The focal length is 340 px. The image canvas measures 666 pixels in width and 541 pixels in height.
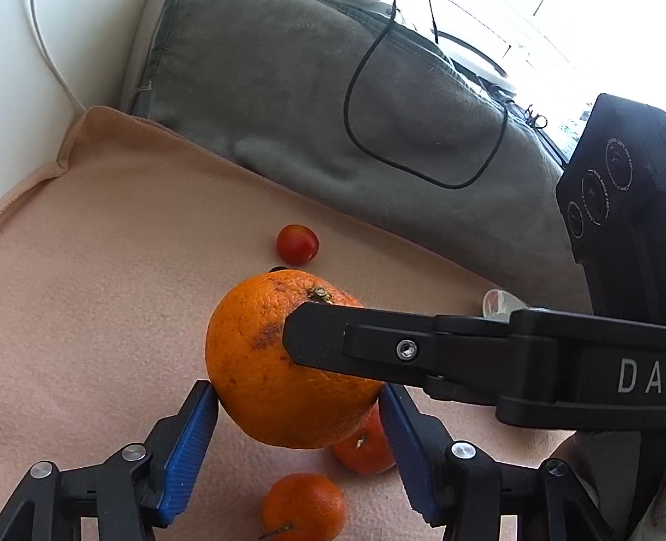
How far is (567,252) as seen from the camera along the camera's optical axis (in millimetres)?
371

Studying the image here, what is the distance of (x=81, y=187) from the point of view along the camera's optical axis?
0.665 ft

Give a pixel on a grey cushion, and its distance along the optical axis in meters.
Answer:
[305, 99], 0.272 meters

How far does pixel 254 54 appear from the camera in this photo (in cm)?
24.7

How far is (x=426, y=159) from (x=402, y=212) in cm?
5.9

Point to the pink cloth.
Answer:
(60, 319)

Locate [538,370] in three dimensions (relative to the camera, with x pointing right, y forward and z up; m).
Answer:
(0.035, 0.047, -0.016)

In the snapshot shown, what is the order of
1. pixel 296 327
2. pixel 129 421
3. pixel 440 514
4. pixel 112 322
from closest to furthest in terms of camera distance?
pixel 440 514, pixel 296 327, pixel 129 421, pixel 112 322

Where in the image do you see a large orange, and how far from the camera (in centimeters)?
(283, 360), 10.3 centimeters

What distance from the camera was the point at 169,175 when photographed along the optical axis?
0.861ft

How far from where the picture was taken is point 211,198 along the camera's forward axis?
0.27 m

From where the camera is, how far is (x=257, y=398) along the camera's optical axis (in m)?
0.10

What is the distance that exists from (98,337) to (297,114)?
244mm

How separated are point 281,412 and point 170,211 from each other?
0.645 feet

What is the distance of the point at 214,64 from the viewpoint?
24.9 cm

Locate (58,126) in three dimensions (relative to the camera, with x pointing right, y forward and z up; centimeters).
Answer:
(-21.3, 18.3, 12.3)

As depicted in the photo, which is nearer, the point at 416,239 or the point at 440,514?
the point at 440,514

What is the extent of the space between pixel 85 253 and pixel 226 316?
13.4 cm

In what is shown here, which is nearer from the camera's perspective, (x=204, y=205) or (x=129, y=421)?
(x=129, y=421)

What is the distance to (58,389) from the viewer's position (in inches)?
4.39
